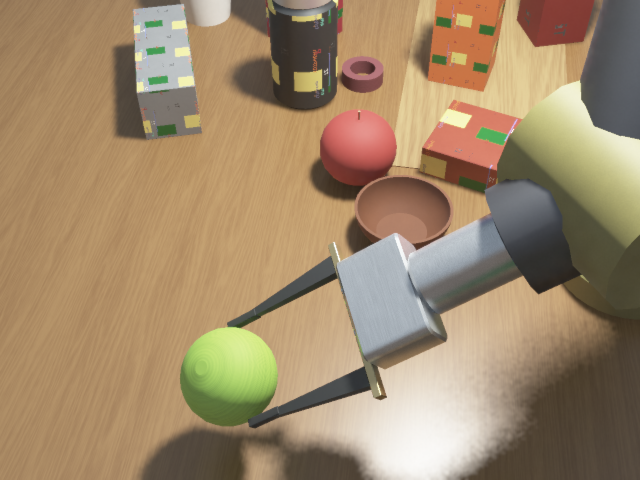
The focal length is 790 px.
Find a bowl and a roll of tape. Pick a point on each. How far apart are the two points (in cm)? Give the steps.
Bowl: pixel (403, 209), depth ≈ 83.2 cm
Roll of tape: pixel (362, 80), depth ≈ 97.3 cm
Gap in the image plane ≈ 16.9 cm
Depth gap = 97.3 - 83.2 = 14.1 cm
Total distance = sqrt(gap in the image plane^2 + depth gap^2) = sqrt(16.9^2 + 14.1^2) = 22.0 cm
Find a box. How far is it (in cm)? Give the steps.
Position in the image: (165, 72)
Edges: (136, 75), (192, 67)
Size in the image = sqrt((192 - 136)^2 + (75 - 67)^2) = 57 px
Real size ≈ 6.3 cm
Depth = focal length * real size / size in the image = 790 * 6.3 / 57 = 87.3 cm
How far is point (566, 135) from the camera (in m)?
0.47
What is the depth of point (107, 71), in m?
1.02
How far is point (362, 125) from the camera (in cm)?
81.9
